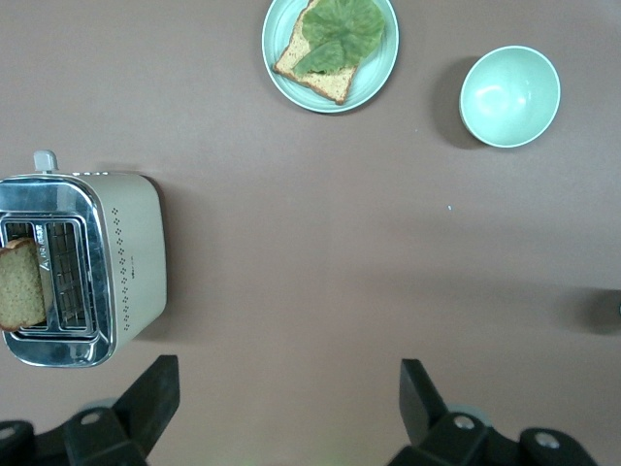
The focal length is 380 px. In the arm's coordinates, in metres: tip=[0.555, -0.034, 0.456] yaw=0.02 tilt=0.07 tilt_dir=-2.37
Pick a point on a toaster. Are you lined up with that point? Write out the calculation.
Toaster: pixel (93, 222)
Going straight down, the gripper lands at: (322, 236)
Offset right in the picture ≈ -0.270 m
Offset up in the picture ≈ 0.046 m
Picture right, in the arm's axes = (cos(yaw), sin(yaw)) = (cos(0.02), sin(0.02)) = (1.000, 0.020)
Picture up, in the arm's axes = (-sin(yaw), cos(yaw)) = (-0.020, 1.000)
Move = offset right · picture right + offset up · picture up = -0.270 · (1.000, 0.020) + 0.046 · (-0.020, 1.000) = (-0.271, 0.041) m
Goal = tip + move = (0.555, -0.034) + (-0.271, 0.041) = (0.284, 0.007) m
Length of the move = √((-0.271)² + 0.041²) = 0.274 m
Lined up (within 0.02 m)? 0.274 ≥ 0.02, so no
